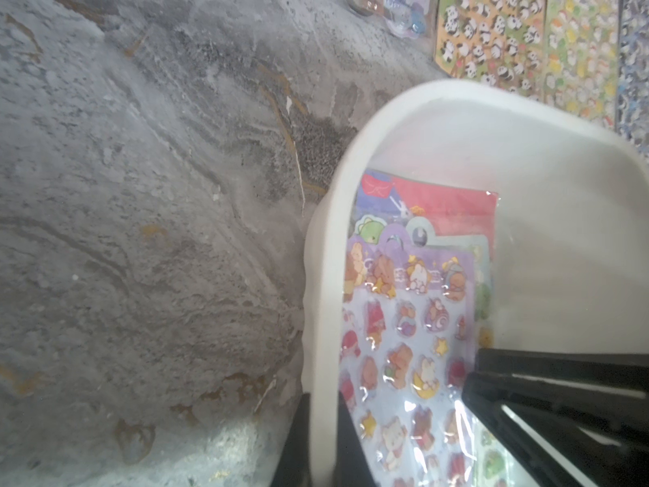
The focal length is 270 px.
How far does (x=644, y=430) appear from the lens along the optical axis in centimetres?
9.0

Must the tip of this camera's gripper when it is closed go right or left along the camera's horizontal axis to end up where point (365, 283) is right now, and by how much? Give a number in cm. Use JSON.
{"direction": "right", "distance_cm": 2.0}

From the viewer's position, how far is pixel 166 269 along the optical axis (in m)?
0.107

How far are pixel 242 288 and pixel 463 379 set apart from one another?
121mm

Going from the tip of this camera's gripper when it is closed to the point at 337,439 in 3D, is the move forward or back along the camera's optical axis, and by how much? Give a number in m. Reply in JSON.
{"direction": "back", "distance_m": 0.026}

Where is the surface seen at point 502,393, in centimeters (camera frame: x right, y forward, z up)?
(7.8, 11.8, -6.1)

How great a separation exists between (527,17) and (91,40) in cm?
26.1

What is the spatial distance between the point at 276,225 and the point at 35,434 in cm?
10.8

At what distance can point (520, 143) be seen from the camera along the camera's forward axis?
0.360 feet

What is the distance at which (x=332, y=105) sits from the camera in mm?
138

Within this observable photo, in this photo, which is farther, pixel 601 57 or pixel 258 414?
pixel 601 57

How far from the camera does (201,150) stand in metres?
0.115

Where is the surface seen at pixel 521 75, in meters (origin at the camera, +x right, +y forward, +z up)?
(0.136, 0.191, 0.108)

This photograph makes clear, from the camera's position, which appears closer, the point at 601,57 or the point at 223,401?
the point at 223,401

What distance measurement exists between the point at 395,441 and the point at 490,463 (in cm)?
6.3

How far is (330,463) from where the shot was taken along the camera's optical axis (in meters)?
0.065

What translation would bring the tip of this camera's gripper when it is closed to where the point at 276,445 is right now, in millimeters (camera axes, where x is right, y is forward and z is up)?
(-21, 24, -31)

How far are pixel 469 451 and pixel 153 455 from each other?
150mm

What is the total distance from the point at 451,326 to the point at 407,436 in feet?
0.179

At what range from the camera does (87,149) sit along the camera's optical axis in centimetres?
10.0

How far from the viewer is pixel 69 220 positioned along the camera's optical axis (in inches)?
3.83

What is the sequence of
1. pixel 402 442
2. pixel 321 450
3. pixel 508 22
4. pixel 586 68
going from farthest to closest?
pixel 586 68
pixel 508 22
pixel 402 442
pixel 321 450

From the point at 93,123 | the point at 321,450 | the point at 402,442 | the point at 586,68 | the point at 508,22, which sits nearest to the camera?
the point at 321,450

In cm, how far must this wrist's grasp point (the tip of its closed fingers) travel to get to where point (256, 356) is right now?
3.8

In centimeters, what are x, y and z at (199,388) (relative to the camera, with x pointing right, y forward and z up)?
(-5.1, 10.9, -5.5)

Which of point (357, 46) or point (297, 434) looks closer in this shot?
point (297, 434)

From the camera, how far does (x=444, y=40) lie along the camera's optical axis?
166 mm
